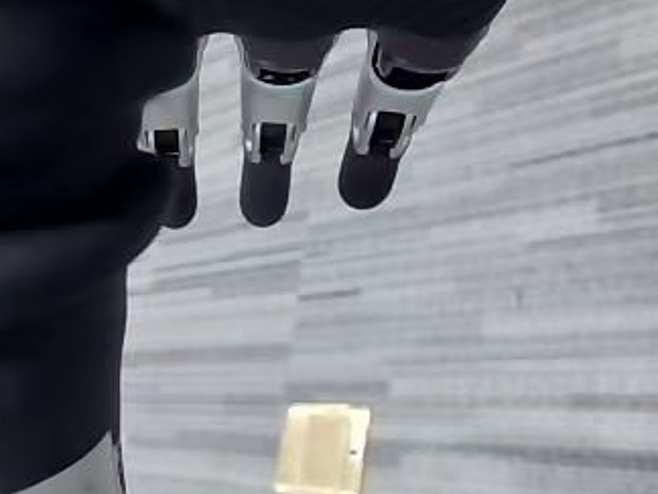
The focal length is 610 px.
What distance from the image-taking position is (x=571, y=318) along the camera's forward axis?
0.654 m

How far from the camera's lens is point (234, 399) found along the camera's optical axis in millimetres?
805

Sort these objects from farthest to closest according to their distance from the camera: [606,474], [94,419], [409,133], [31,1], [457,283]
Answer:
[457,283], [606,474], [409,133], [94,419], [31,1]

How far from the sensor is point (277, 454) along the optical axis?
2.398 feet

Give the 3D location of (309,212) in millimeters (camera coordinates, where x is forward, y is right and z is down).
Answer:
(896, -30, -48)

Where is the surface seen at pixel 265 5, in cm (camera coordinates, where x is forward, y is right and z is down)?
(6.8, -0.7, -2.5)

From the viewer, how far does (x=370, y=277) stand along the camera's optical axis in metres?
0.787

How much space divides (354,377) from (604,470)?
26.9 centimetres

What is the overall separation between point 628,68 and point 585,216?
177 mm

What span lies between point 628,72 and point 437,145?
0.203 metres

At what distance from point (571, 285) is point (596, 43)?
29.3cm

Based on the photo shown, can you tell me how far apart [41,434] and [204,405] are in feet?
2.647

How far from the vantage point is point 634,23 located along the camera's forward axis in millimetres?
788

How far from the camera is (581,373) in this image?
2.053 feet

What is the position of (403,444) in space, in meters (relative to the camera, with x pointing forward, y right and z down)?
(0.665, 0.080, 0.213)

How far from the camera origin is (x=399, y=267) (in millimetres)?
773

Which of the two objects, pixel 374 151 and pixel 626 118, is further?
pixel 626 118

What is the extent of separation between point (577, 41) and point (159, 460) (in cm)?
73.5

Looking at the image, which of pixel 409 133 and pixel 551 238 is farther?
pixel 551 238

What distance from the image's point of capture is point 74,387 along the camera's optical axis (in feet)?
0.200

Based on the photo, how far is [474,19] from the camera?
8.8 centimetres

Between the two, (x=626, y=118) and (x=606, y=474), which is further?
(x=626, y=118)

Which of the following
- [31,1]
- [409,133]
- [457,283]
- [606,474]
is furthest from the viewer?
[457,283]
